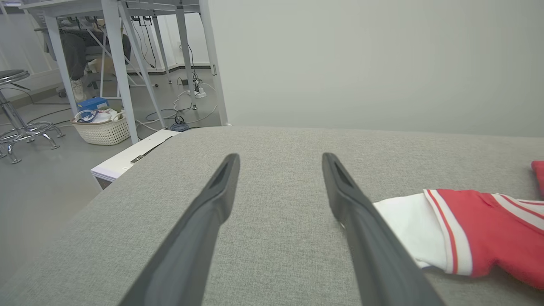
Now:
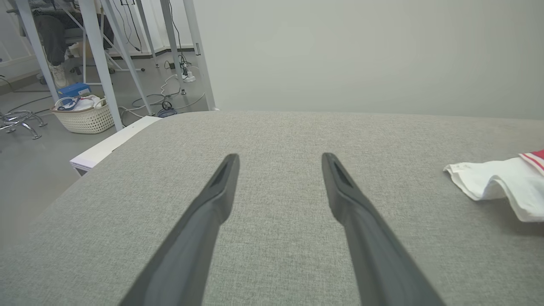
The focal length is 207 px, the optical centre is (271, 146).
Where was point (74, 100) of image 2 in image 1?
[92, 113]
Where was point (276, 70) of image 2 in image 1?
[285, 90]
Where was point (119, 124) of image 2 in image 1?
[135, 137]
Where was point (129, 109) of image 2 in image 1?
[144, 123]
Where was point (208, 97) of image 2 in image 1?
[221, 113]
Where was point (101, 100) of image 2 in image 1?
[118, 114]
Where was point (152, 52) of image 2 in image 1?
[165, 68]
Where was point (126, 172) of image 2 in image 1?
[155, 179]
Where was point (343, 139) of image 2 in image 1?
[347, 153]
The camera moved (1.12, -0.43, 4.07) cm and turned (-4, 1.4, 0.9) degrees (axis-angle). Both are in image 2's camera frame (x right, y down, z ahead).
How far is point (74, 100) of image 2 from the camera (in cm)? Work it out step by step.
Match in image 1: (92, 113)
Lens distortion: too large to triangulate
Estimated depth ≈ 116.9 cm
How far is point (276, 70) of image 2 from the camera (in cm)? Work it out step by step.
Match in image 1: (285, 90)
Lens distortion: small
Corrected for the turn = (285, 90) rotated by (4, -1.4, -0.9) degrees = (279, 74)
Shift in y = 74 − 70 = 4 px, too small to triangulate
Estimated depth ≈ 62.4 cm
